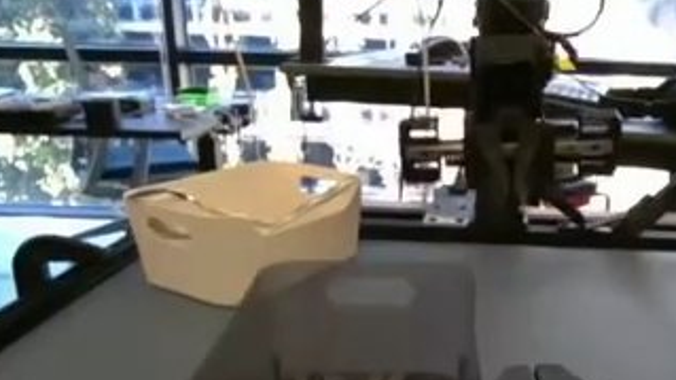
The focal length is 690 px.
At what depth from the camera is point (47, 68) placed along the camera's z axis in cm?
342.8

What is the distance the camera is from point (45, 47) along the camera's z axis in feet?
11.180

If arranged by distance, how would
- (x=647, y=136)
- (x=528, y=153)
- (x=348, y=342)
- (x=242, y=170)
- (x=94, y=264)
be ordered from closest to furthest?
(x=348, y=342) → (x=528, y=153) → (x=94, y=264) → (x=242, y=170) → (x=647, y=136)

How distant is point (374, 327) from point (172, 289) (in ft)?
0.794

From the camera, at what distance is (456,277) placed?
0.442 m

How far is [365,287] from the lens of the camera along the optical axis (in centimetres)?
45.5

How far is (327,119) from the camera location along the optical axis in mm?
1390

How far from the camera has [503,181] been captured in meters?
0.527

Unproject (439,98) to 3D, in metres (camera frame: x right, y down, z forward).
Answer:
(0.178, -0.156, 1.197)

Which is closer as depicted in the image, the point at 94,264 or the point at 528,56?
the point at 528,56

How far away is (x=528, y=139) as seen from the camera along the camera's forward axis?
20.86 inches

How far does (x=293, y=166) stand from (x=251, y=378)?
39.3 centimetres

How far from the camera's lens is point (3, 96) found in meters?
2.359

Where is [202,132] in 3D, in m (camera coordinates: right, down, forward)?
(-0.397, -0.166, 2.233)

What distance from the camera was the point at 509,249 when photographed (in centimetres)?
70.8

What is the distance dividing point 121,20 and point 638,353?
10.529ft

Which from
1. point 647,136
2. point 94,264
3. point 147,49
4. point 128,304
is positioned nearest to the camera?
point 128,304

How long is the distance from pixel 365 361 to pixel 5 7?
3.382 metres

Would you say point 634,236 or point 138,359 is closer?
point 138,359

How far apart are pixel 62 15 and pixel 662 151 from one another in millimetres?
2959

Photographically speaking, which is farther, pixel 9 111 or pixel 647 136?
pixel 9 111

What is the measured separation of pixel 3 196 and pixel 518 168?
3.555 metres

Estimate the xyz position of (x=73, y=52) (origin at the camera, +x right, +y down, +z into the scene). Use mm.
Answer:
(-1143, -594, 3389)
